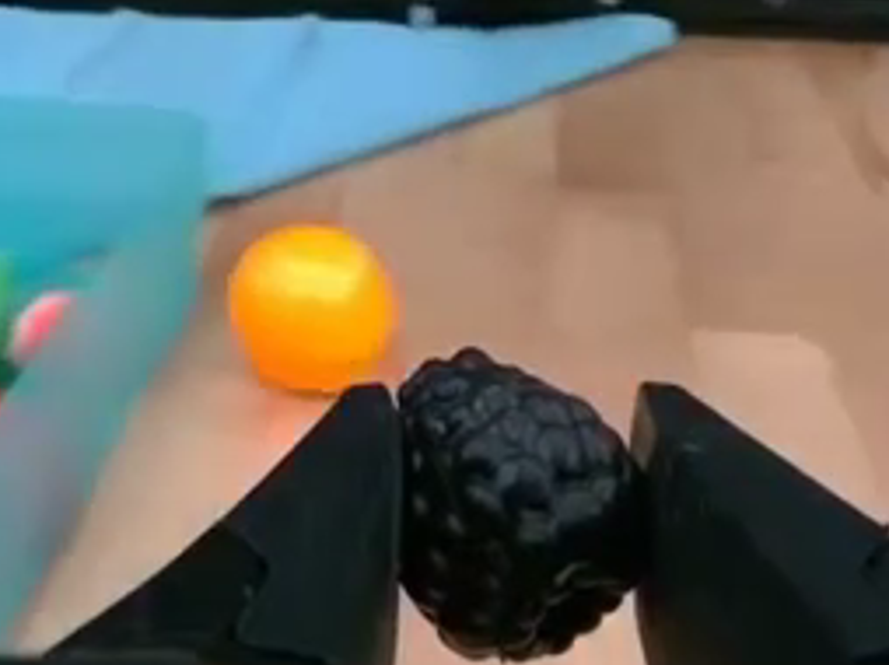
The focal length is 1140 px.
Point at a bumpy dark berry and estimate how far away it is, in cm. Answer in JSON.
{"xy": [509, 502], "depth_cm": 9.4}
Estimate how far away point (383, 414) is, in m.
0.10
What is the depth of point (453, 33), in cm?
65.7
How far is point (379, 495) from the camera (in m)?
0.08
